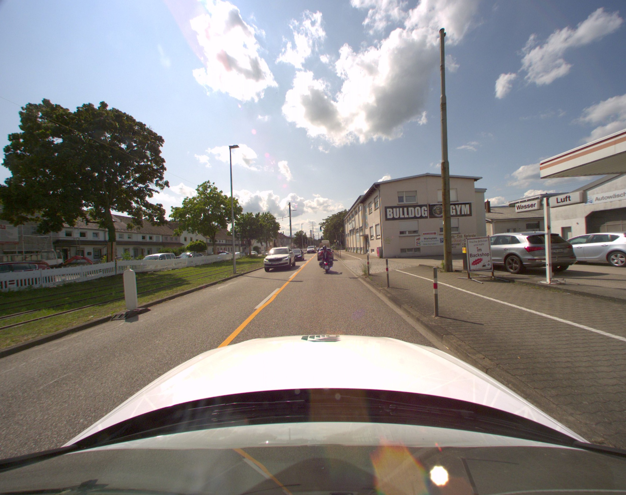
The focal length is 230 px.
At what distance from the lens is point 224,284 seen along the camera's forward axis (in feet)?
36.9

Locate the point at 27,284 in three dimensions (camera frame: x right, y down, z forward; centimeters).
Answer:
(-1483, 192, 1199)

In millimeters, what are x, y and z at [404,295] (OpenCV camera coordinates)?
(2443, 1366, 6594)

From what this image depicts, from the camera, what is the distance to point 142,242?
4333cm

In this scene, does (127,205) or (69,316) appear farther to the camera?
(127,205)

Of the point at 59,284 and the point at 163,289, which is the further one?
the point at 59,284

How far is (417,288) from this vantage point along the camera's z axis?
744 centimetres

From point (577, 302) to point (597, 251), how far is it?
8840 millimetres

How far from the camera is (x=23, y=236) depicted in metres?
25.1

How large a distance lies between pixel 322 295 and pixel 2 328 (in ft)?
25.6

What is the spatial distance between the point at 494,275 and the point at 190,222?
30.1 m

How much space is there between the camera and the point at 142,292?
33.2 feet

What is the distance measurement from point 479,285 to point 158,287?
13394 millimetres

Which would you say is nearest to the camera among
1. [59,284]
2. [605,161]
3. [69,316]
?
[69,316]

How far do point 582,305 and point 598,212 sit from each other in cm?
2388

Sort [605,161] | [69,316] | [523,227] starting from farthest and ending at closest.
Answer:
[523,227] > [605,161] > [69,316]

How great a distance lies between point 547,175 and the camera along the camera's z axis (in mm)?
11066

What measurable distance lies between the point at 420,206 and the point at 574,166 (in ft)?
44.5

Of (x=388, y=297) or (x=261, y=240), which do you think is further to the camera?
(x=261, y=240)

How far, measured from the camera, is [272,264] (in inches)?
650

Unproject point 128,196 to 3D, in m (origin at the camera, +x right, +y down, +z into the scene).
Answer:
(-15.63, -4.05, 19.41)

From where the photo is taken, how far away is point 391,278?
32.1 feet

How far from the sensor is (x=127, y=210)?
18.8 meters
